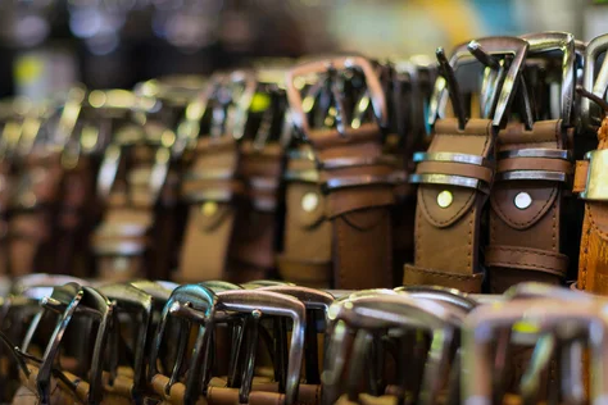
(1) In this picture, how far from the camera is the shiny metal hardware near (502, 91), in inches? Use a full sentence.
Solution: The camera sees the shiny metal hardware near (502, 91) at a depth of 22.0 inches.
(2) depth of the tan leather belt near (458, 176)
(in inches) Use a full sentence.
Solution: The tan leather belt near (458, 176) has a depth from the camera of 21.6 inches.
(3) Estimate the distance from the camera to the brown leather belt near (339, 192). (in inches) Use a full sentence.
Solution: The brown leather belt near (339, 192) appears at a camera distance of 23.4 inches.
(4) Which is nearest the camera out of the spot at (16, 136) and the metal buckle near (548, 337)? Use a full sentence.
Solution: In this photo, of the spot at (16, 136) and the metal buckle near (548, 337), the one closer to the camera is the metal buckle near (548, 337).
(5) The spot at (3, 208) is how far from the camera, in inches? Use a full sentence.
Solution: The camera sees the spot at (3, 208) at a depth of 29.8 inches.
(6) For this image, determine the depth of the spot at (313, 222). (in inches) Use a full sentence.
Solution: By my estimate, the spot at (313, 222) is 24.6 inches from the camera.
(7) Is the spot at (7, 371) less than 50 inches from the camera?
Solution: yes
